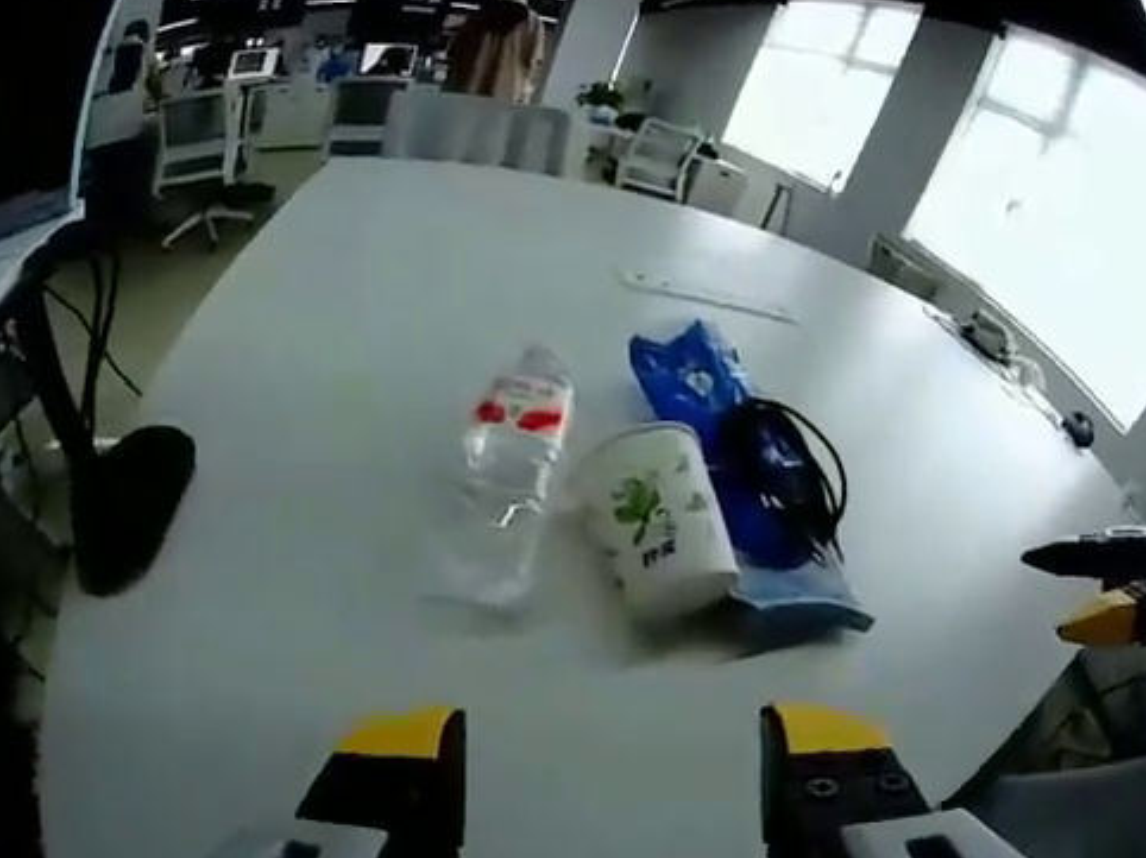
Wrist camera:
<question>Would the tipped white paper cup have a bigger row number than the thin white strip in an image array where row 0 is the top?</question>
<answer>yes</answer>
<question>A graduated filter darkens the photo progressively toward its top edge. Which of the tipped white paper cup or the thin white strip gets darkened more?</question>
<answer>the thin white strip</answer>
<question>If the camera faces along -z, as in OpenGL, which would have the larger z coordinate, the thin white strip or the blue packet located at 726,393?</question>
<answer>the blue packet</answer>
